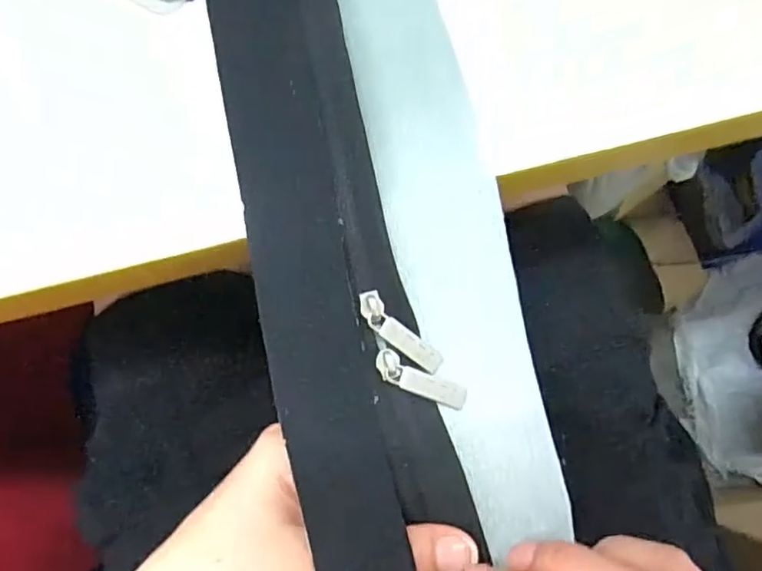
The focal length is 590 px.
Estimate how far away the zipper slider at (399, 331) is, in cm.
24.9
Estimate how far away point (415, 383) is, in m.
0.248
